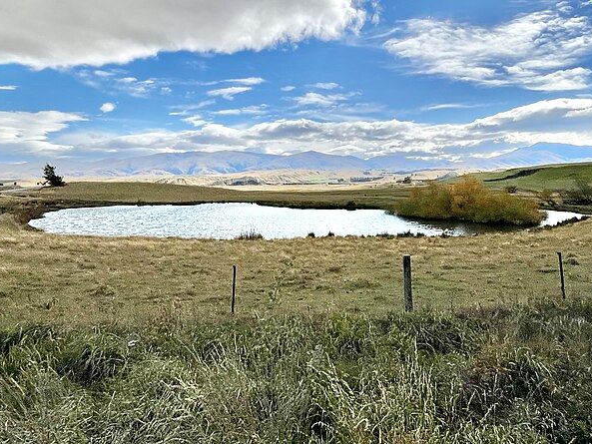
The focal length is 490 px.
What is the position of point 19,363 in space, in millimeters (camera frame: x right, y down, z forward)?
(-4149, 2130, 7359)

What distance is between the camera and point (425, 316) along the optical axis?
385 inches

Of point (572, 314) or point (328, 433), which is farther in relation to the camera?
point (572, 314)

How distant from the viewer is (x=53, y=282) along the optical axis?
20780 millimetres

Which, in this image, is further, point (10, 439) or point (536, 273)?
point (536, 273)

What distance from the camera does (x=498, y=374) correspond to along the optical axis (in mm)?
6890

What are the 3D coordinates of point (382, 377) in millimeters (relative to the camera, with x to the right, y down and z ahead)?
(1170, 2100, 6605)

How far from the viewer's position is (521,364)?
704 centimetres

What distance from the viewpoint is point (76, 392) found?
260 inches

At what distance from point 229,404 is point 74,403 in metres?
1.92

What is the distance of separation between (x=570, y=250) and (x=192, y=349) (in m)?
29.6

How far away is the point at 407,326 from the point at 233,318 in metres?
3.99

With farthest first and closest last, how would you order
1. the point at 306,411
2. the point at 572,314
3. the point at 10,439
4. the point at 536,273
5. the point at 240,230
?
the point at 240,230 → the point at 536,273 → the point at 572,314 → the point at 306,411 → the point at 10,439

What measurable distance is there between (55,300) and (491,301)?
14519 millimetres

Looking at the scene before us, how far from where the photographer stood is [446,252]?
3189 centimetres

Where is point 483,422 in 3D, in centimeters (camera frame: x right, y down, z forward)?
(229, 245, 598)

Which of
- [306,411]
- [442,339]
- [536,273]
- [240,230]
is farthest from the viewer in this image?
[240,230]

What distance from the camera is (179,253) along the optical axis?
3101 cm

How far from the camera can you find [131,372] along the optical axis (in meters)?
7.27

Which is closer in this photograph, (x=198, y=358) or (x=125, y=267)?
(x=198, y=358)

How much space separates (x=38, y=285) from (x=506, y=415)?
753 inches

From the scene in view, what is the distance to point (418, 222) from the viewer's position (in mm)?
76563

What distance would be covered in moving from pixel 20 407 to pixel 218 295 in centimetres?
1203
